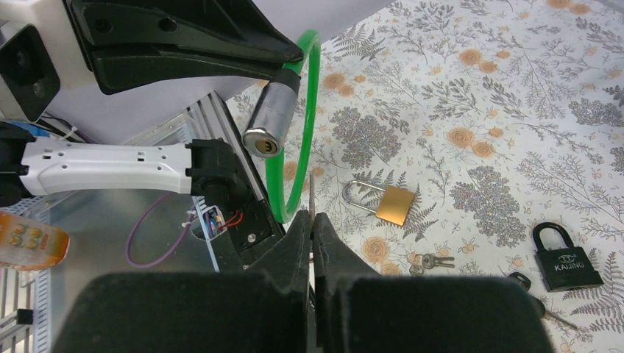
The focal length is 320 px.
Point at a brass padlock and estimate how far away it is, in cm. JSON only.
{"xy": [393, 209], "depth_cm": 49.1}
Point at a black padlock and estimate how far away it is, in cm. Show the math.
Location: (568, 272)
Edge pixels: (553, 223), (575, 288)
Span in the image = sqrt((575 - 553)^2 + (288 - 223)^2) = 69 px
Actual span: about 8.6 cm
Distance = focal length * actual span / span in the image = 320 * 8.6 / 69 = 39.9 cm
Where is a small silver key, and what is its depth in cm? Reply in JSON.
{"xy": [432, 261], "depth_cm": 45.7}
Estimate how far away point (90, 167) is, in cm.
40.9
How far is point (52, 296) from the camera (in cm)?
61.4
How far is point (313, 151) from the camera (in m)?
0.600
